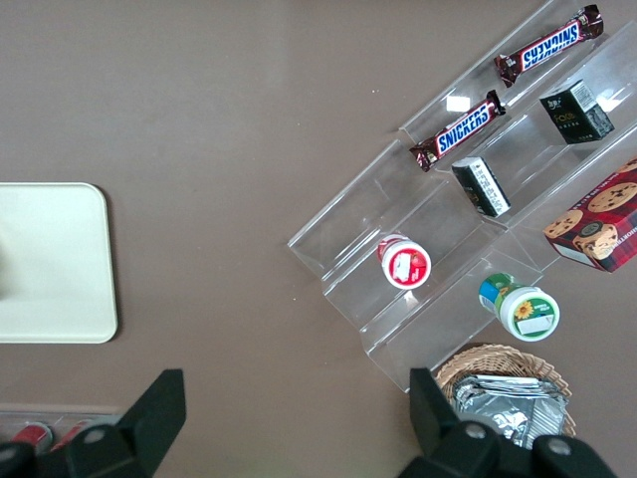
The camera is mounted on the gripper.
Between the spot at (x=480, y=170) and the spot at (x=353, y=307), which is at greater depth?
the spot at (x=353, y=307)

If I drew a straight line from the spot at (x=243, y=148) to the spot at (x=323, y=448), how long would it be?
0.514 m

Could you estimate how far the spot at (x=421, y=437) is from the camera?
0.124 m

Is the spot at (x=227, y=449) in excess of 1 m from the lens?
no

Could you estimate how far the spot at (x=243, y=148) is from the camera?
0.596 m

